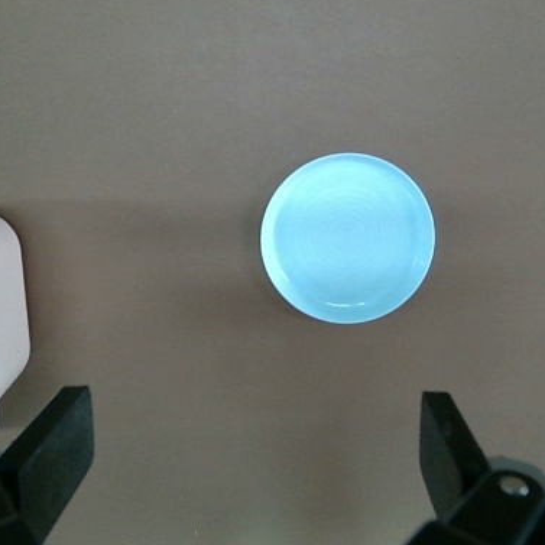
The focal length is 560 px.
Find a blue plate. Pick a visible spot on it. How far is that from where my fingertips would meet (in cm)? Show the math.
Where the fingertips would meet: at (261, 404), depth ≈ 16.4 cm
Blue plate: at (347, 237), depth ≈ 60.5 cm
Ahead = object depth - fingertip depth = 60.5 - 16.4 = 44.1 cm
Right of the fingertips ≈ 6.4 cm
Down from the fingertips ≈ -1.9 cm
Straight-line distance = √(ahead² + right² + down²) = √(44.1² + 6.4² + (-1.9)²) = 44.6 cm
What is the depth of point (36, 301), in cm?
61.8
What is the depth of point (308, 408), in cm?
64.0
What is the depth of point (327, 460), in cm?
64.9
